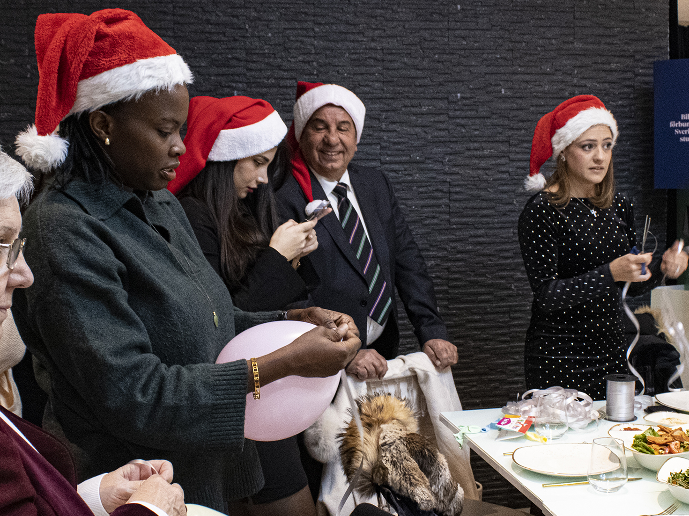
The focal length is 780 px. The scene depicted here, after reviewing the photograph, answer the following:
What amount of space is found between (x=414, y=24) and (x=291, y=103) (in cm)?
69

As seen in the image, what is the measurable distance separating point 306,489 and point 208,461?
0.68m

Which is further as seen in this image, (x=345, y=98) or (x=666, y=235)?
(x=666, y=235)

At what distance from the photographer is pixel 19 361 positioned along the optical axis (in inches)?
85.4

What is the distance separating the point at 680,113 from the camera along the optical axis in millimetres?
3580

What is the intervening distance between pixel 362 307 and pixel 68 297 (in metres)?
1.49

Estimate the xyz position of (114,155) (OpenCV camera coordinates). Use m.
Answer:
(-0.44, -0.20, 1.51)

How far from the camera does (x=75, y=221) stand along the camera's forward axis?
1.37 metres

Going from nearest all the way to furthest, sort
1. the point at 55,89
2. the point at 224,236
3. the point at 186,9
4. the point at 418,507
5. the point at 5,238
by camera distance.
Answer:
the point at 5,238
the point at 55,89
the point at 418,507
the point at 224,236
the point at 186,9

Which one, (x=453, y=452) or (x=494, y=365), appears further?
(x=494, y=365)

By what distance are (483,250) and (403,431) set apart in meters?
2.02

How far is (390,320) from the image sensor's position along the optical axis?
9.40ft

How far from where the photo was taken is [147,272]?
1429 mm

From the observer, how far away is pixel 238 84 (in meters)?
3.52

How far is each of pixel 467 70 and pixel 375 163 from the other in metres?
0.62

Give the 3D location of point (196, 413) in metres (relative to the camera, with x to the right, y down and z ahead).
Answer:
(-0.27, 0.28, 1.40)

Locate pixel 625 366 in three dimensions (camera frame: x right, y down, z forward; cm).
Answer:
(100, 39, 276)

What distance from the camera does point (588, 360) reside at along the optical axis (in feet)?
8.73

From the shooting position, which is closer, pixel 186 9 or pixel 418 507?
pixel 418 507

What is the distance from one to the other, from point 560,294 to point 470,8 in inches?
67.6

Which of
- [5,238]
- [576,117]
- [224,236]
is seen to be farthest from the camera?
[576,117]

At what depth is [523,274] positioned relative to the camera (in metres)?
3.87

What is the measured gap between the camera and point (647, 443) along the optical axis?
76.2 inches
